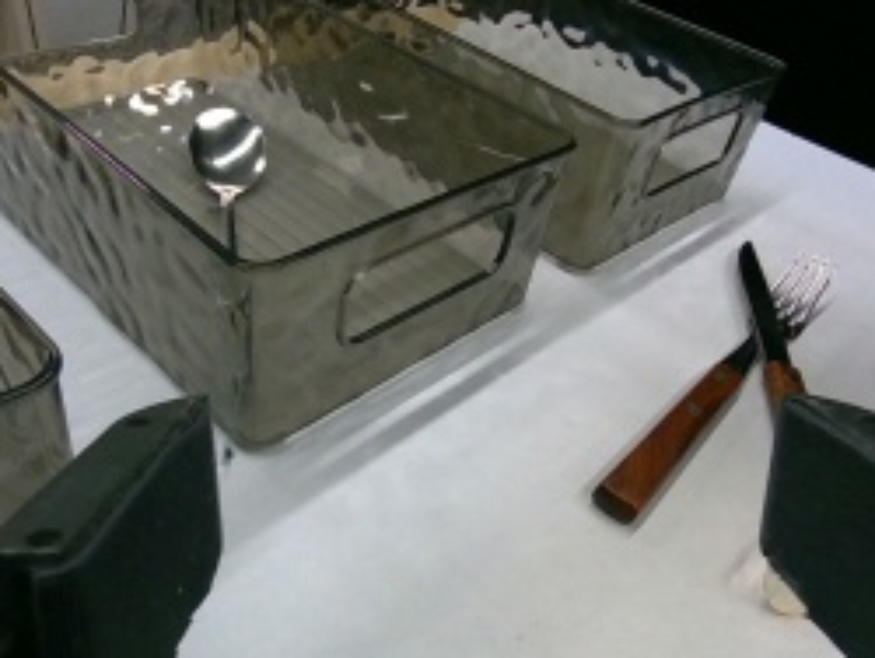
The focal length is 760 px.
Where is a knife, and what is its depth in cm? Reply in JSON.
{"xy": [785, 372], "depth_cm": 31.1}
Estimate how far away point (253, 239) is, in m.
0.337
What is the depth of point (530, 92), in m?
0.329
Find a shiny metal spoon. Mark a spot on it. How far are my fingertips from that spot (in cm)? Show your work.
Where the fingertips would meet: pixel (498, 436), depth ≈ 11.4 cm
Shiny metal spoon: pixel (225, 141), depth ≈ 35.1 cm
Ahead = object depth - fingertip depth = 35.1 - 11.4 = 23.7 cm
Right of the fingertips ≈ -10.6 cm
Down from the fingertips ≈ -12.1 cm
Total distance = √(ahead² + right² + down²) = √(23.7² + (-10.6)² + (-12.1)²) = 28.6 cm
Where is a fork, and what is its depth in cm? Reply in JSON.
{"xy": [628, 491], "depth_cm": 25.2}
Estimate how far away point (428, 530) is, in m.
0.241
